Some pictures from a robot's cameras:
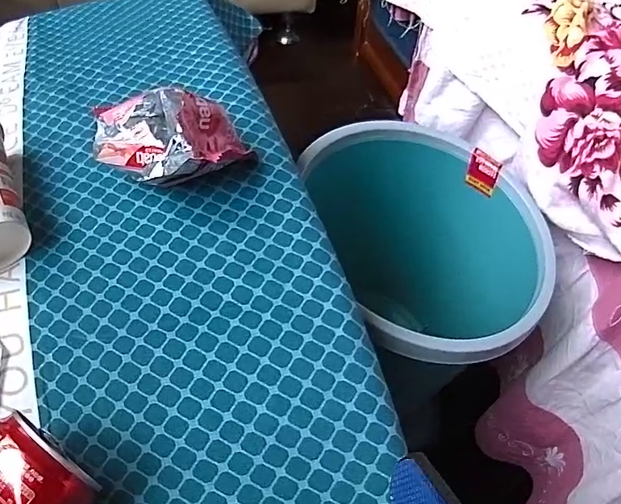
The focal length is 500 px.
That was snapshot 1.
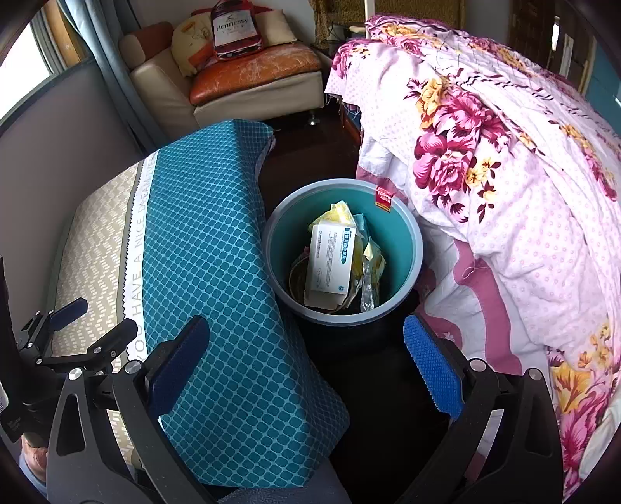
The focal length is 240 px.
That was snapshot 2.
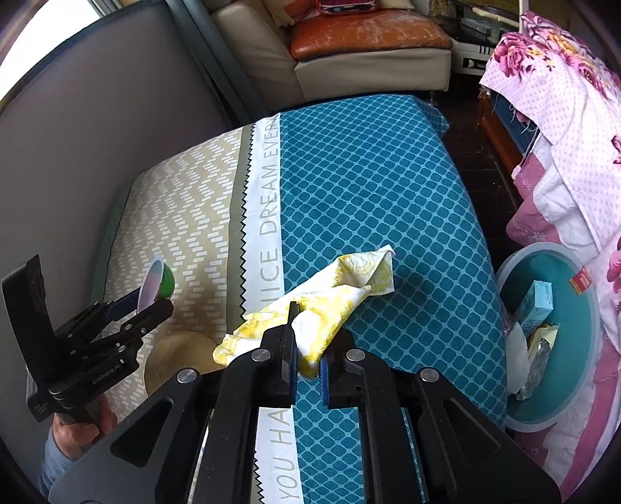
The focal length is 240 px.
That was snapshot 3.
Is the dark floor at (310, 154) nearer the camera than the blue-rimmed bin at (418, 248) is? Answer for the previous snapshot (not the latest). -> No
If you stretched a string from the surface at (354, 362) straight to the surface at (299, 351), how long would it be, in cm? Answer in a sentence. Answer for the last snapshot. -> That's roughly 2.4 cm.
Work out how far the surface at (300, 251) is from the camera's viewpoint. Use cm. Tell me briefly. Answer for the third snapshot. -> 21.7 cm.
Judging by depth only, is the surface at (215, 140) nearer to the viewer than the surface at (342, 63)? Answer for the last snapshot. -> Yes
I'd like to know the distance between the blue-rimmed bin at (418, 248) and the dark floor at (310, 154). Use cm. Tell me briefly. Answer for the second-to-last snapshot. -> Around 92.4 cm, point to point.
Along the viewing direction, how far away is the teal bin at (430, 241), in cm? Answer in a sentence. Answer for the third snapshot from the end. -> The camera is 53.9 cm from the teal bin at (430, 241).
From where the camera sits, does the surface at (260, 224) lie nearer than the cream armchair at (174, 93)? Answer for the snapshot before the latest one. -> Yes
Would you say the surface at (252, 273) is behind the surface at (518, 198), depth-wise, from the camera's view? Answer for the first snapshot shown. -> No
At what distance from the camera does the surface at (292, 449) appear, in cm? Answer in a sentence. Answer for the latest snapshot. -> It's roughly 14.8 cm from the lens.
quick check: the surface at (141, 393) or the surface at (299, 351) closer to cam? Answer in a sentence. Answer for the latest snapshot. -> The surface at (299, 351) is nearer.
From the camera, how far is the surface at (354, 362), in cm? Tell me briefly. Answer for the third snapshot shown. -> About 7.3 cm.
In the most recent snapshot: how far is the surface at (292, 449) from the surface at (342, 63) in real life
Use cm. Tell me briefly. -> About 102.3 cm, straight-line.
